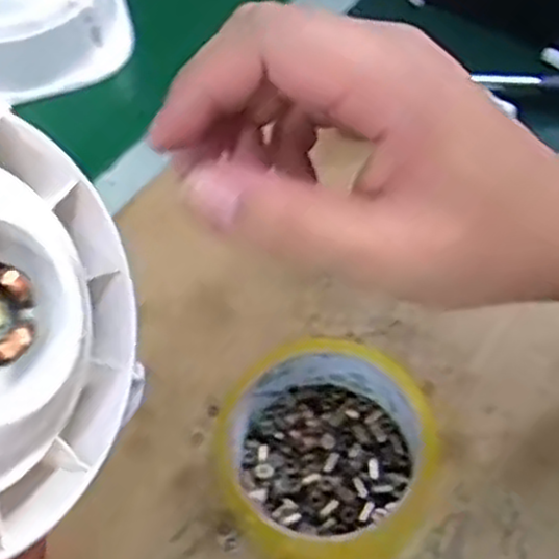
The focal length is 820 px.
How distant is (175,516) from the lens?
38.1 centimetres

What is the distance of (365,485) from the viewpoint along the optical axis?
37.2cm

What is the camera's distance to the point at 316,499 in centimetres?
36.9

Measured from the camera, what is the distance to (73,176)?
0.857 feet

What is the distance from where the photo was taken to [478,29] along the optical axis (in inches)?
21.76

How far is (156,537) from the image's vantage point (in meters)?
0.378

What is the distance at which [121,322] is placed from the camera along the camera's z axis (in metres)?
0.273

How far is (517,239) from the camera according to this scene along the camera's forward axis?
0.239m

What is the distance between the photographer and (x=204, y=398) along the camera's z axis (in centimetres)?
41.0
